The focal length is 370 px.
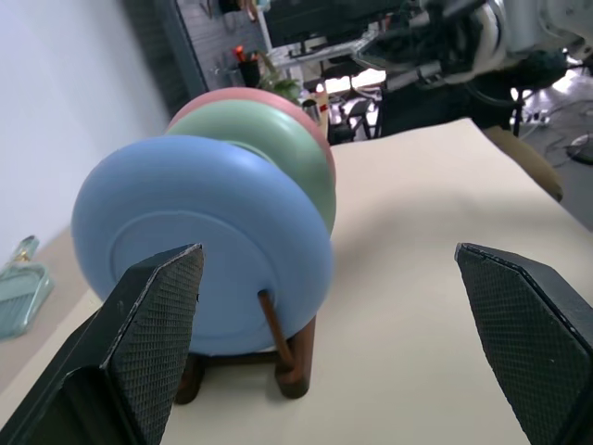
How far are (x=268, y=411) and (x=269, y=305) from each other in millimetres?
89

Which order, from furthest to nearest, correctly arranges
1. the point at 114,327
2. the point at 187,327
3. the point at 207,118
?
the point at 207,118, the point at 187,327, the point at 114,327

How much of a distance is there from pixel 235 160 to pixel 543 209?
14.32 inches

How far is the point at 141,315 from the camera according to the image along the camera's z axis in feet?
0.22

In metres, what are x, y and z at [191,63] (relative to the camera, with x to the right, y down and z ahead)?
(-0.272, -0.422, 0.947)

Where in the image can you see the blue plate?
(205, 241)

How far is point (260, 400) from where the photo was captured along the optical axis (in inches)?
10.71

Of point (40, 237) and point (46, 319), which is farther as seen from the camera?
point (40, 237)

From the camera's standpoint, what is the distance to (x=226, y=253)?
0.709 ft

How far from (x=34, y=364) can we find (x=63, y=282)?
167 mm

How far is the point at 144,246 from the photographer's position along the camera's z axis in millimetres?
220

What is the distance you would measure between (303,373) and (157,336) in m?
0.21

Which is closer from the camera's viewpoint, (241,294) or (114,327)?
(114,327)

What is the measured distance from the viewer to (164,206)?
0.20 m

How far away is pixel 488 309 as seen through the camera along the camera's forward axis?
8.5cm

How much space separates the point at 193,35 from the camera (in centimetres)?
95.1

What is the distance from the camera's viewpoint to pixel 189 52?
0.93 metres

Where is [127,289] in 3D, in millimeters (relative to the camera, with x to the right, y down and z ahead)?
(-32, 13, 70)
